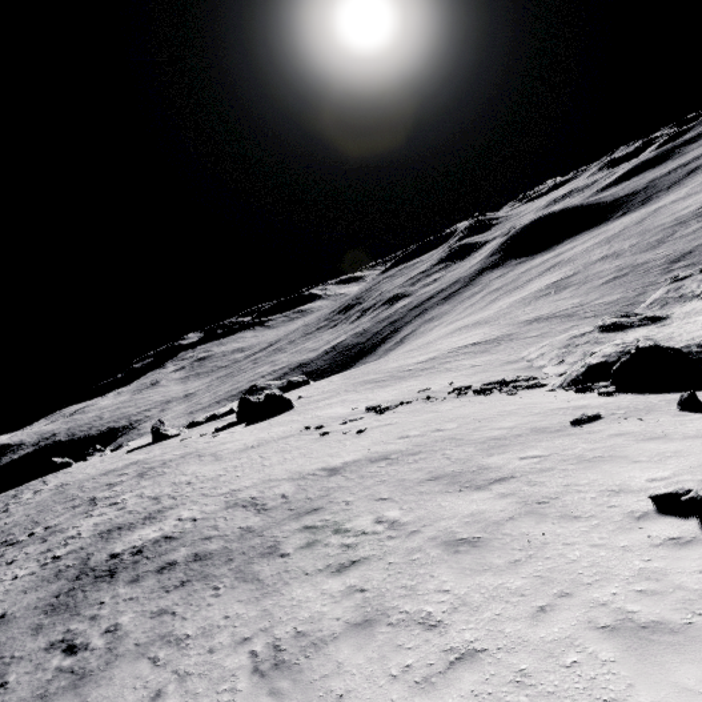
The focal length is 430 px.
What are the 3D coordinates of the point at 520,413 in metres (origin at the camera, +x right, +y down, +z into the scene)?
(7.13, 2.62, 18.09)

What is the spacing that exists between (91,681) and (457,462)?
34.6 ft

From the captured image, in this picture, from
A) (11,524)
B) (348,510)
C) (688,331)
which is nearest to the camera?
(348,510)

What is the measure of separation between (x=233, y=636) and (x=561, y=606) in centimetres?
651

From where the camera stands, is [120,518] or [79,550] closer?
[79,550]

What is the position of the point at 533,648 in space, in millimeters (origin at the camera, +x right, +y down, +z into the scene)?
(2353, 3818, 5700)

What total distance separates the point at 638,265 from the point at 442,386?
44.0 metres

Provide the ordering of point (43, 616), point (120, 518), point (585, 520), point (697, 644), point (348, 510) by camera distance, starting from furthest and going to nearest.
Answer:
point (120, 518) > point (43, 616) > point (348, 510) > point (585, 520) > point (697, 644)

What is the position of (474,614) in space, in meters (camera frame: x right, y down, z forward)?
(1.93, 4.10, 6.88)

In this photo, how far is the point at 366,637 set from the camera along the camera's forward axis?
7.45 m

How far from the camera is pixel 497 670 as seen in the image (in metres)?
5.60

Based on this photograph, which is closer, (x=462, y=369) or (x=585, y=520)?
(x=585, y=520)

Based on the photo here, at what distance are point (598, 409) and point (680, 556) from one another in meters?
10.0

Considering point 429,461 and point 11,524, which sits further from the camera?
point 11,524

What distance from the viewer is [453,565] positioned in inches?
331

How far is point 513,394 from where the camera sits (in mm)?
24599

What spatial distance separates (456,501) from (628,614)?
18.3 ft

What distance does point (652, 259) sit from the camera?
58.8 metres

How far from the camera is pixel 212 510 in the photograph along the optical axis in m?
17.5

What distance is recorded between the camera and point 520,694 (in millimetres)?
5114

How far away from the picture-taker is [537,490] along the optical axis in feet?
32.7

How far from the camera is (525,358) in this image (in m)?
36.7

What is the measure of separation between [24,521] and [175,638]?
92.5 ft
